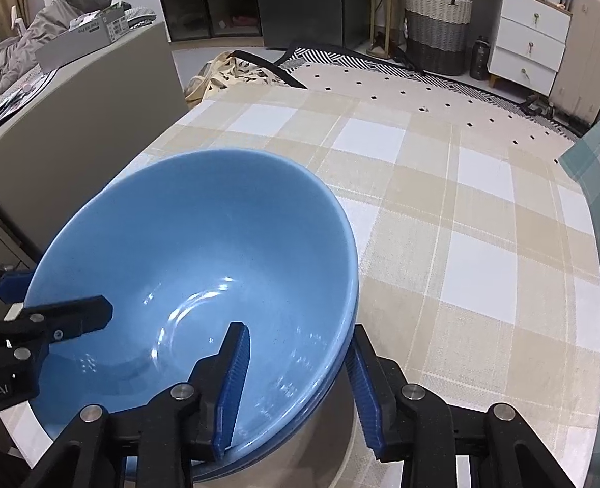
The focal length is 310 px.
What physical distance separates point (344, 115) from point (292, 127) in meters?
0.072

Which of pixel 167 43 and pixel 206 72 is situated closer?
pixel 167 43

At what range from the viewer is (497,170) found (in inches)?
12.30

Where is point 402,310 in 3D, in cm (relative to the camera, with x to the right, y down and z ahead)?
(7.7, 5.0, 22.3)

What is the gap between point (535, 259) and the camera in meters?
0.238

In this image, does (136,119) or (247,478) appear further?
(136,119)

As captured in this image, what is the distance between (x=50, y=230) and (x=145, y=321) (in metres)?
0.367

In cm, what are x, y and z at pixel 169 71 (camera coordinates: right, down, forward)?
(-25.6, -34.4, 51.1)

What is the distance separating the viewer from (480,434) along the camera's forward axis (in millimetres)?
60

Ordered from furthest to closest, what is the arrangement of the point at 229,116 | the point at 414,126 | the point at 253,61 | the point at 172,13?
the point at 172,13, the point at 253,61, the point at 229,116, the point at 414,126

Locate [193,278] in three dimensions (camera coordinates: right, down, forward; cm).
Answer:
(-6.9, 2.2, 19.6)

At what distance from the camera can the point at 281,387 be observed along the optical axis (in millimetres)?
144

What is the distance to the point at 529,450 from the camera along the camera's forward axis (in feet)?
0.152

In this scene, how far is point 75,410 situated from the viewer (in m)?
0.105

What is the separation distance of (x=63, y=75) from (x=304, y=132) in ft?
1.367

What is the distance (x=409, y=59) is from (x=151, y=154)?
1.452m

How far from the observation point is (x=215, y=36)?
166.7cm

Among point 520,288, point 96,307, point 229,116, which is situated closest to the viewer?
point 96,307

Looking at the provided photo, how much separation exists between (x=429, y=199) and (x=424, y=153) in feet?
0.256

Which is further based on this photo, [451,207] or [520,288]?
[451,207]

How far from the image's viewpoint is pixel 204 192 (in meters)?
0.181

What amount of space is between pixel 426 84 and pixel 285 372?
140.7cm

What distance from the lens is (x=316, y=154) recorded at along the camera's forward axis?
1.113 feet
